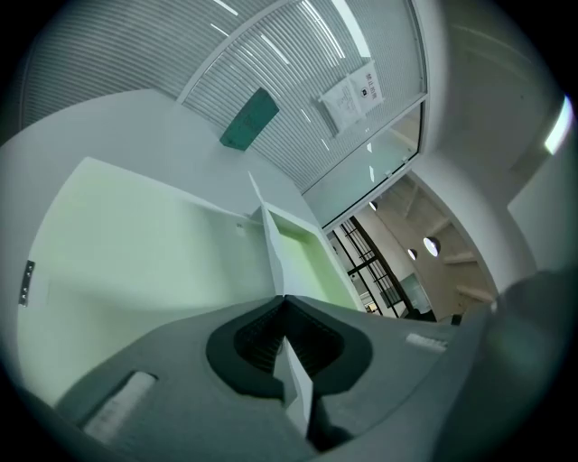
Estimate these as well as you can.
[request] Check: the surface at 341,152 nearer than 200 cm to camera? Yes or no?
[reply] yes
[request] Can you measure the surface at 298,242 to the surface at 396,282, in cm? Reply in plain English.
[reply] The distance separating the surface at 298,242 and the surface at 396,282 is roughly 179.4 cm.
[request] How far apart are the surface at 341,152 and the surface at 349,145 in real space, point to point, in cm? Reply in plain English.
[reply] Straight-line distance, the surface at 341,152 to the surface at 349,145: 8.4 cm.
